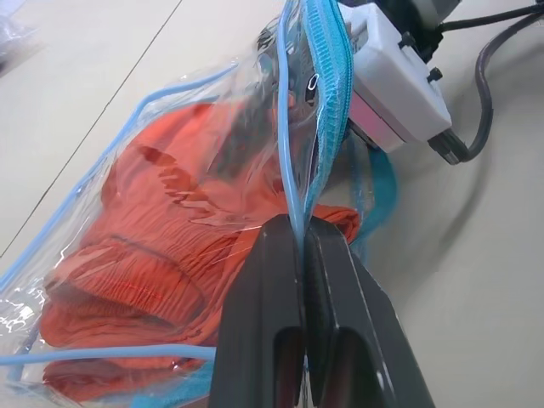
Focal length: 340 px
[request] Estimate the real-world distance between pixel x=437, y=195 and pixel x=71, y=301. Answer in millimeters. Use a full sentence.
[reply] Pixel x=437, y=195 and pixel x=71, y=301 sit about 198 mm from each other.
[request] What's the as-the-crow-flies distance from pixel x=376, y=51 to pixel x=437, y=129? Answer in millimeters. Use a full sentence.
[reply] The straight-line distance between pixel x=376, y=51 and pixel x=437, y=129 is 45 mm.
[request] Now determine: pixel x=437, y=195 or pixel x=71, y=301, which is farther from the camera? Use a full sentence.
[reply] Of pixel x=437, y=195 and pixel x=71, y=301, the one with the larger depth is pixel x=437, y=195.
[request] is pixel x=376, y=51 further away than 50 mm from cam
[reply] Yes.
[request] how much behind pixel x=311, y=247 is pixel x=70, y=291
Answer in millimeters. Use a full sentence.
[reply] How much farther pixel x=70, y=291 is than pixel x=311, y=247 from the camera: 68 mm.
[request] How far away from the viewer does pixel x=437, y=129 sit? Answer in millimeters. Use a full sentence.
[reply] From the viewpoint of this photo, pixel x=437, y=129 is 138 mm away.
[request] what depth is pixel x=308, y=195 at
Answer in millimeters. Use a full sentence.
[reply] The camera sees pixel x=308, y=195 at a depth of 88 mm.
